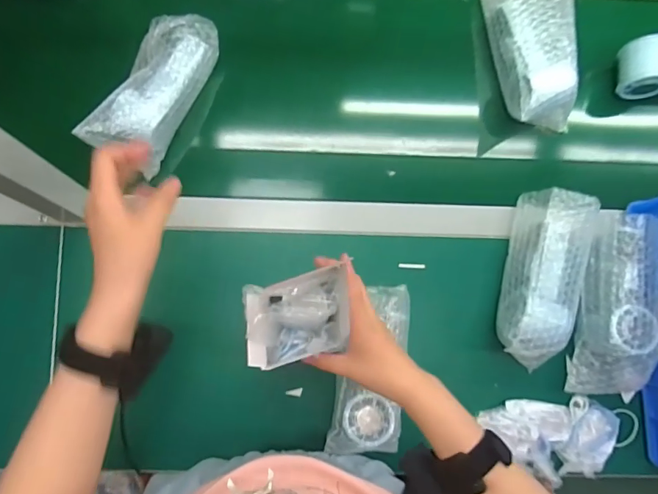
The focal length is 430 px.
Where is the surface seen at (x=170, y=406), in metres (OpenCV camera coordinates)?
(-0.185, 0.186, 0.472)

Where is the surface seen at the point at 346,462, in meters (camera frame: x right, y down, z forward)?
(0.017, 0.241, 0.470)

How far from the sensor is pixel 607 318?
0.536 meters

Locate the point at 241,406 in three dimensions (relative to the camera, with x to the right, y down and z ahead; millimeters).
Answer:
(-109, 197, 506)

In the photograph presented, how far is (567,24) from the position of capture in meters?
0.578

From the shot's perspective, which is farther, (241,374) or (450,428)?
(241,374)

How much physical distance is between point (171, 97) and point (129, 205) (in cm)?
24.3

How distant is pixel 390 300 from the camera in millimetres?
489

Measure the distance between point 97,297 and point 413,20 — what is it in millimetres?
879

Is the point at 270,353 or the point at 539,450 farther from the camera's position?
the point at 539,450

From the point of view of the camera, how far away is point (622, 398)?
582 mm

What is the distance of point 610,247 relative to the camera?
554 millimetres

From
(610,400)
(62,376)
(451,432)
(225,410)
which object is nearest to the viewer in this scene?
(62,376)

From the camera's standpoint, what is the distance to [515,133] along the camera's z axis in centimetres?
64.8

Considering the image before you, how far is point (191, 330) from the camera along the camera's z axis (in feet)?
1.644

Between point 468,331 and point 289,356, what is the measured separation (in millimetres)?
288

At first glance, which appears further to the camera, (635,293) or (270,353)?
(635,293)

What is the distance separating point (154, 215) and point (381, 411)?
0.319m

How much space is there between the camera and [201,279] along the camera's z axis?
0.515m

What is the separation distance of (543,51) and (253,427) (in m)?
0.581

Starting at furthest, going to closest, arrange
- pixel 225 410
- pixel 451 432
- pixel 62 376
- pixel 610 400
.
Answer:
pixel 610 400 → pixel 225 410 → pixel 451 432 → pixel 62 376

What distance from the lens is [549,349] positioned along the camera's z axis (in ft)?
1.694

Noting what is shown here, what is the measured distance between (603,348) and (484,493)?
26.4 cm
